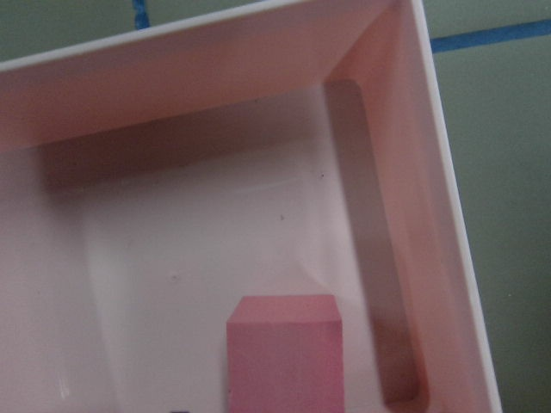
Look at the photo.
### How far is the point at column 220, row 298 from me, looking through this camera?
Approximately 10.9 in.

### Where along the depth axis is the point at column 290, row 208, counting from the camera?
It's about 10.9 in away.

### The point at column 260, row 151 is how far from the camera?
That's 11.0 in.

